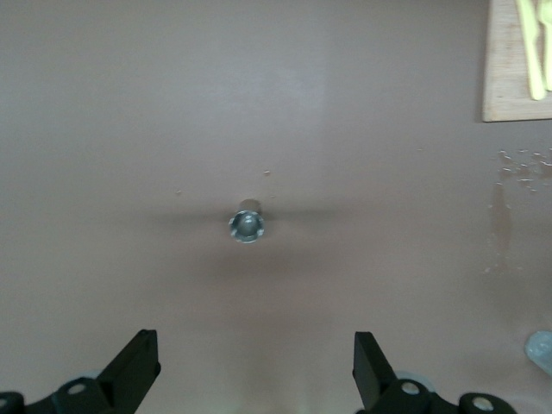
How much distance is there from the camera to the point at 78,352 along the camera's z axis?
629 mm

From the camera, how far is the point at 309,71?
546 mm

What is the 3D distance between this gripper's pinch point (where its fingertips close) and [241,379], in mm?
576

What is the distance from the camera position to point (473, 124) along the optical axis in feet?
1.91

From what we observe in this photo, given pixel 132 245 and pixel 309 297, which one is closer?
pixel 132 245

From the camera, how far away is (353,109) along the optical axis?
1.850ft

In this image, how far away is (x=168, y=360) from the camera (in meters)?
0.65

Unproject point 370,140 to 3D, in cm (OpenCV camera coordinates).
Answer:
(15.8, -12.2, 57.7)

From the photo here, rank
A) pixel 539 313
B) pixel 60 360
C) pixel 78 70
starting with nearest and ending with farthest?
pixel 78 70 → pixel 60 360 → pixel 539 313

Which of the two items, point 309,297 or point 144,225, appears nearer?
point 144,225

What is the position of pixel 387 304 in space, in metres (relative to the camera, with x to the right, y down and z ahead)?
(0.213, 0.184, 0.650)

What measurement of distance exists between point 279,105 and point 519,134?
1.410 feet

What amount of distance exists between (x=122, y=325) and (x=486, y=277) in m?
0.70

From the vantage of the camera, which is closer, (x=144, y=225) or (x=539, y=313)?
(x=144, y=225)

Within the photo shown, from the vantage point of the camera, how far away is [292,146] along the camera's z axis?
1.874ft

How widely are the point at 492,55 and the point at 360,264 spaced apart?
41.7cm

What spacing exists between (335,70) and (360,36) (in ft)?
0.22

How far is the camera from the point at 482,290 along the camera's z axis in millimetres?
655

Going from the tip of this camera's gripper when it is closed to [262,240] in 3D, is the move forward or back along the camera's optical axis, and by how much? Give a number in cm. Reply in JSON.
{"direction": "forward", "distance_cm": 44.1}

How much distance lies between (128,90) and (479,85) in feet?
1.93

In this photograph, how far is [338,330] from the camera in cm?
65.6

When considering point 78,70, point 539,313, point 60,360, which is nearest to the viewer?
point 78,70

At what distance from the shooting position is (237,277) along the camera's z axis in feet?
2.03

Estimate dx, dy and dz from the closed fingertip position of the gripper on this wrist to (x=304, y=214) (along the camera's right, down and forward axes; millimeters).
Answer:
(55, -56, 435)

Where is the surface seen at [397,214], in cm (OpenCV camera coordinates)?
(21.6, 0.7, 61.0)

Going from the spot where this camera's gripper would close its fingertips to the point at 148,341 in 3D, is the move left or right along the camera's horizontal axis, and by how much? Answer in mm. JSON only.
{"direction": "left", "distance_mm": 44}

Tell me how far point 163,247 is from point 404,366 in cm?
53.7
